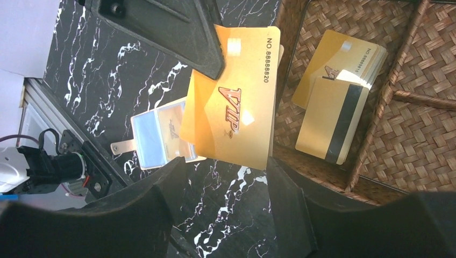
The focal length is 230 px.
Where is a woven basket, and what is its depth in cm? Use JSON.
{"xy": [411, 27], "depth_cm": 18.1}
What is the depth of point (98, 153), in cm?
51.6
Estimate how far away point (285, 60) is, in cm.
27.9
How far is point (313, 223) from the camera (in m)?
0.071
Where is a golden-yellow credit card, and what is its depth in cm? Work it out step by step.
Location: (233, 113)
Edge pixels: (221, 160), (247, 28)
Size in the image = √((247 - 221)² + (160 - 28)²) = 135 px
Actual size ≈ 8.8 cm
Distance from the camera = focal length · actual size / size in the image = 230 · 8.8 / 135 = 15.0 cm
